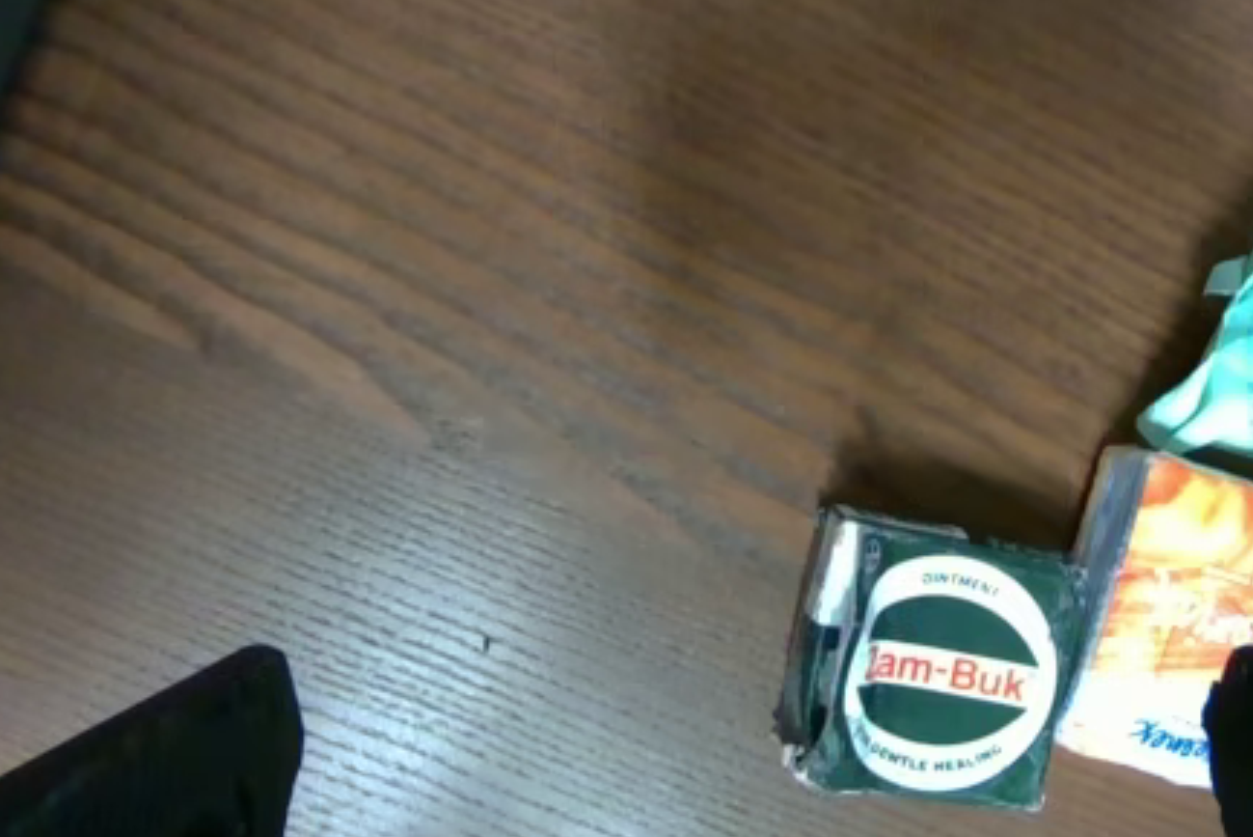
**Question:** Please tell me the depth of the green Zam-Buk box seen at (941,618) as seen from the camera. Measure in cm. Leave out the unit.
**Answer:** 21.5

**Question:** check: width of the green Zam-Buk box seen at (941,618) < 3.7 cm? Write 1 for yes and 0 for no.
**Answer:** 0

